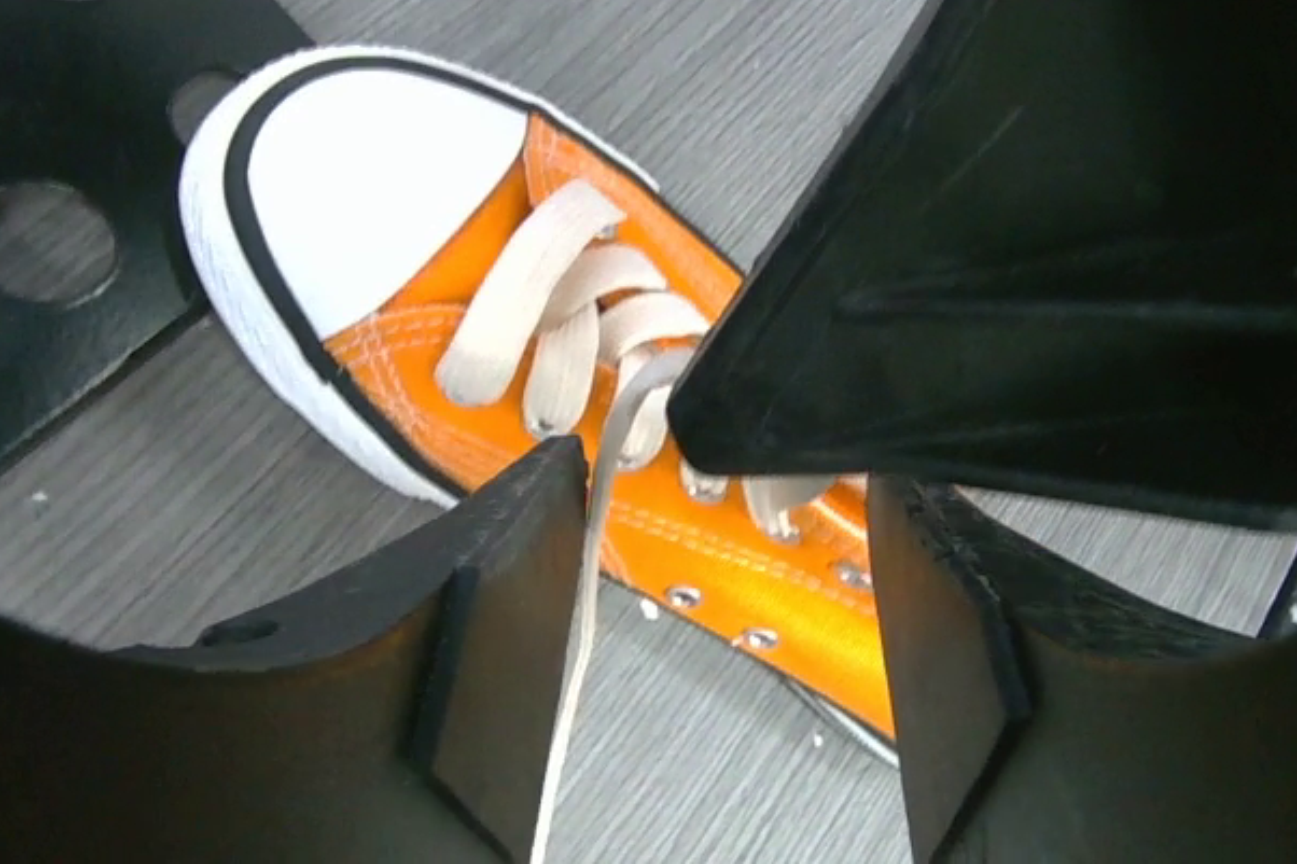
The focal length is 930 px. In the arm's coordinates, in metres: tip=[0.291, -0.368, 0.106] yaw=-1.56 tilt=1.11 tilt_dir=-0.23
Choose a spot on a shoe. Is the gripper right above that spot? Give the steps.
Shoe: pixel (455, 270)
Where the gripper would land: (718, 464)
Gap right in the image ≈ -0.037 m
Gap up in the image ≈ 0.038 m
Image right, in the arm's axes = (cos(yaw), sin(yaw)) = (cos(-1.56), sin(-1.56)) = (0.011, -1.000)
Image up, in the arm's axes = (-sin(yaw), cos(yaw)) = (1.000, 0.011)
Move = gap right × image right + gap up × image up = -0.037 × (0.011, -1.000) + 0.038 × (1.000, 0.011) = (0.038, 0.037) m
Goal = tip + move = (0.291, -0.368) + (0.038, 0.037) = (0.329, -0.331) m
Distance to move = √(0.038² + 0.037²) = 0.053 m
Lined up (within 0.02 m)? 0.053 ≥ 0.02, so no
